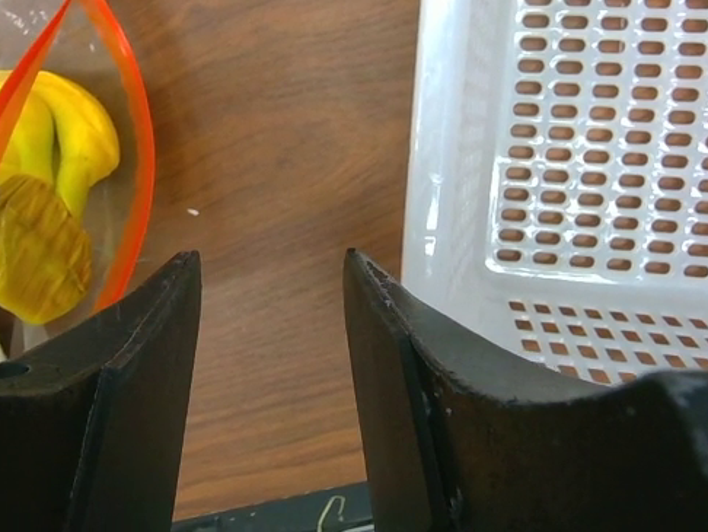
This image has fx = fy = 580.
Q: left or right to line up w/ the basket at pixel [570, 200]?
A: right
Q: What distance along the pointing axis separates the jaws from the basket? A rough figure will do.
A: 79mm
